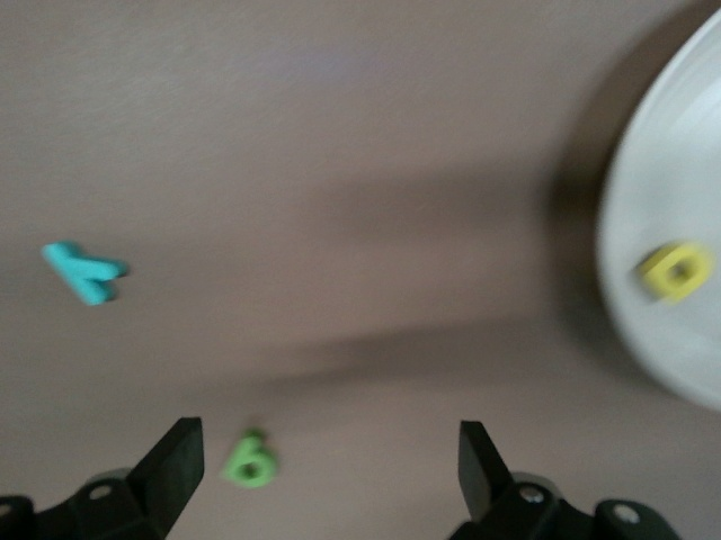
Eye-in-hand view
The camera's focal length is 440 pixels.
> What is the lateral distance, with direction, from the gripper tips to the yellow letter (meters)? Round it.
0.16 to the right
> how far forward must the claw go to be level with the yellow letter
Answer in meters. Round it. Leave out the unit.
0.04
